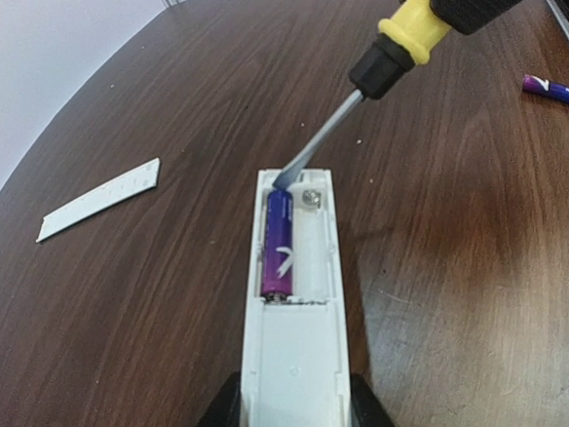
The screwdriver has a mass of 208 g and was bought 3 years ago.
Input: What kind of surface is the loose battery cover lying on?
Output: It is lying on a dark brown, wood-grained tabletop.
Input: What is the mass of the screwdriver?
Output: The screwdriver has a mass of 208 g.
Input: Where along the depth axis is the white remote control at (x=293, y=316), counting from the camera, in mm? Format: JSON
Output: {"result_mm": 91}
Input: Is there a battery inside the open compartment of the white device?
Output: Yes, there is one battery in the compartment.
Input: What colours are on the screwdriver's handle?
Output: Yellow and black
